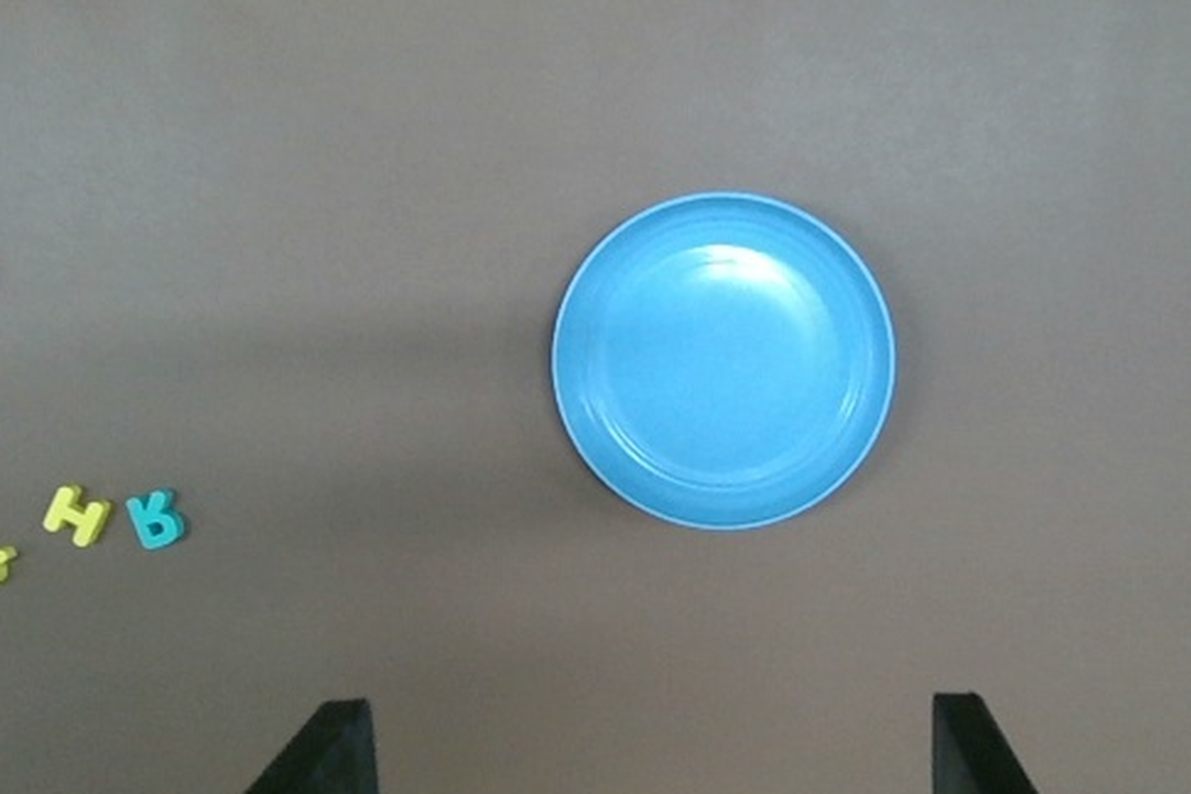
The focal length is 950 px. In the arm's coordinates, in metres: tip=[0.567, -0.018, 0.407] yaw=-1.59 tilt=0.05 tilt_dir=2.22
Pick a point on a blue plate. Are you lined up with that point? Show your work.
Blue plate: pixel (721, 359)
Going straight down, the gripper lands at: (722, 363)
Error right in the picture ~ 0.000 m
Error up in the picture ~ 0.003 m
Picture right, in the arm's axes = (cos(yaw), sin(yaw)) = (cos(-1.59), sin(-1.59)) = (-0.019, -1.000)
Picture up, in the arm's axes = (-sin(yaw), cos(yaw)) = (1.000, -0.019)
Move = error right * picture right + error up * picture up = 0.000 * (-0.019, -1.000) + 0.003 * (1.000, -0.019) = (0.003, 0.000) m
Target = tip + move = (0.567, -0.018) + (0.003, 0.000) = (0.570, -0.018) m
Length of the move = sqrt(0.003**2 + 0.000**2) = 0.003 m
Lined up (within 0.02 m)? 0.003 < 0.02, so yes
